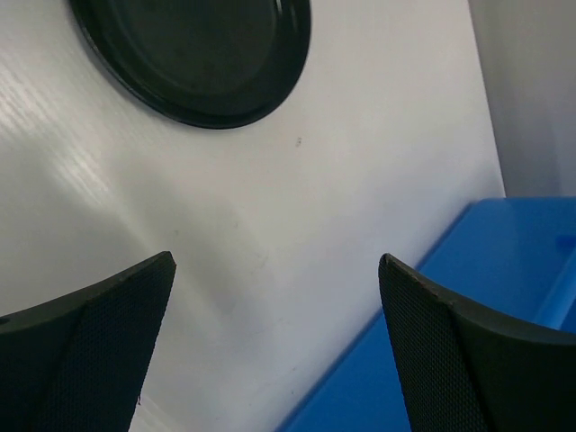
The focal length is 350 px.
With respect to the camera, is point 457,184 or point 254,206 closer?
point 254,206

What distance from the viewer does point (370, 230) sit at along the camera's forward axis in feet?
1.12

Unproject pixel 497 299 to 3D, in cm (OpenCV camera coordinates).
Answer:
(17.7, 6.8, 29.7)

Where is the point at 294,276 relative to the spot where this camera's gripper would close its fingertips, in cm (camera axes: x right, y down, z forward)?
(1.2, 3.1, 14.4)

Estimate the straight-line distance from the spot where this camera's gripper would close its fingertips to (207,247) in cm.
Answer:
10.6

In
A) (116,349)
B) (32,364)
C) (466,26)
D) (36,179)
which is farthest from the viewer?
(466,26)

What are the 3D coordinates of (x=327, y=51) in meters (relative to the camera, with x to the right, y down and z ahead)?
(0.031, -0.133, 0.279)

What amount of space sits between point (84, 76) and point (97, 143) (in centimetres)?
3.5

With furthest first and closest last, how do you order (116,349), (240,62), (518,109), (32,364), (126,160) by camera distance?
(518,109) → (240,62) → (126,160) → (116,349) → (32,364)

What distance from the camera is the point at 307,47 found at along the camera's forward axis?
24.5 centimetres

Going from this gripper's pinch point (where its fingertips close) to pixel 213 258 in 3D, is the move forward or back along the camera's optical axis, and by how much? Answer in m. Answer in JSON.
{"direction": "forward", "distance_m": 0.098}

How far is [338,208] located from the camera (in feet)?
1.02

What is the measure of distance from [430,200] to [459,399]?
344 millimetres

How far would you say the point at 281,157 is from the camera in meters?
0.27

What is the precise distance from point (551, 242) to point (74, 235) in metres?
0.38

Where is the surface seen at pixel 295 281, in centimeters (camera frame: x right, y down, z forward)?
(0.6, 5.1, 29.4)

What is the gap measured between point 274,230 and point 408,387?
0.580ft

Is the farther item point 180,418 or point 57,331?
point 180,418

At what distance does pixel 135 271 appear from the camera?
4.61 inches

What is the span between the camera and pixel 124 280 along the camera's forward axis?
0.353 ft

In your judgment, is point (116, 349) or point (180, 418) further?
point (180, 418)

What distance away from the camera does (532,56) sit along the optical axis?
1.316 ft

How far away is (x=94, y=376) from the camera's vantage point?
0.09 meters

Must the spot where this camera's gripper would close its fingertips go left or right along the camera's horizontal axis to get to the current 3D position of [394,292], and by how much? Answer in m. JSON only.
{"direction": "right", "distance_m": 0.043}

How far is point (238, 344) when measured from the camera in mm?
270

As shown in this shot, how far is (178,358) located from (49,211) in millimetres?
126
